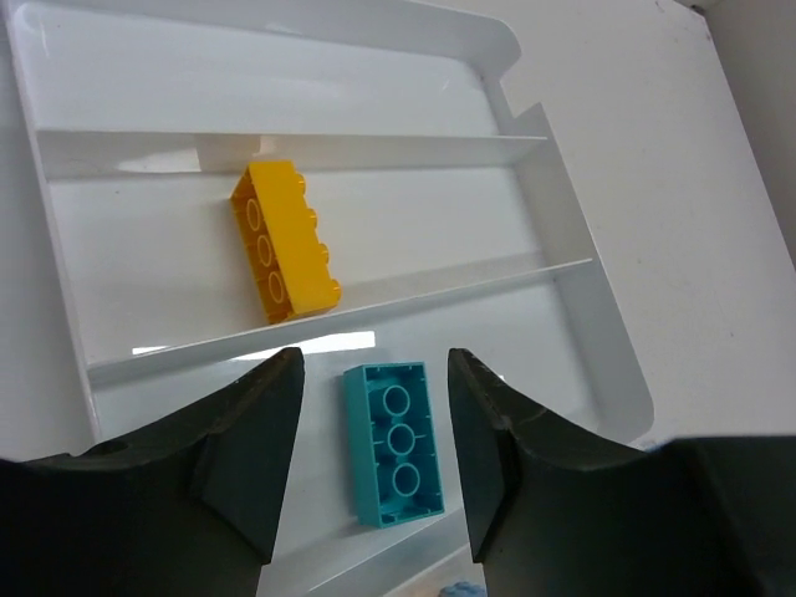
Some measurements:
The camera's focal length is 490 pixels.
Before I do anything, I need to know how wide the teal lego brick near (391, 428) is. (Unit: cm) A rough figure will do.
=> 4 centimetres
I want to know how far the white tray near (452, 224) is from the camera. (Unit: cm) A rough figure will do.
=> 28 centimetres
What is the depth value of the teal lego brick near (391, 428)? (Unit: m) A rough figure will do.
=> 0.20 metres
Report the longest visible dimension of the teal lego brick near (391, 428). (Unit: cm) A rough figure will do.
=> 6 centimetres
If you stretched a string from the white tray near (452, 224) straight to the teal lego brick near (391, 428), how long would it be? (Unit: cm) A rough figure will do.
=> 13 centimetres
